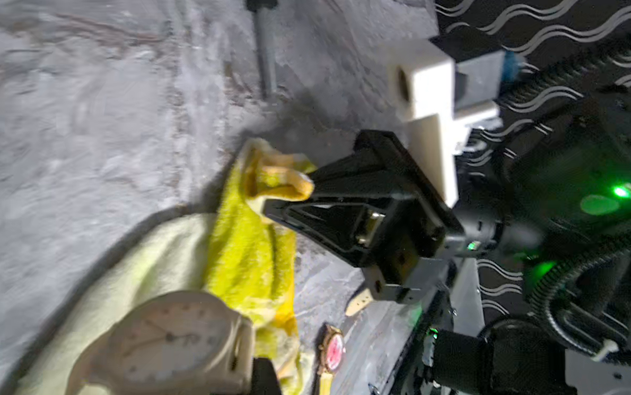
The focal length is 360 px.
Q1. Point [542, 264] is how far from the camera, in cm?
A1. approx. 27.4 cm

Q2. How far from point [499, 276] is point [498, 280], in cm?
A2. approx. 0.8 cm

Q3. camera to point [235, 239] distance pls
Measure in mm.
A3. approx. 204 mm

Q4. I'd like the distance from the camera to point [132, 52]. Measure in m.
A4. approx. 0.171 m

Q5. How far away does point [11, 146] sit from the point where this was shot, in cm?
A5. approx. 12.7 cm

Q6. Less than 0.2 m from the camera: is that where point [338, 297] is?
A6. no

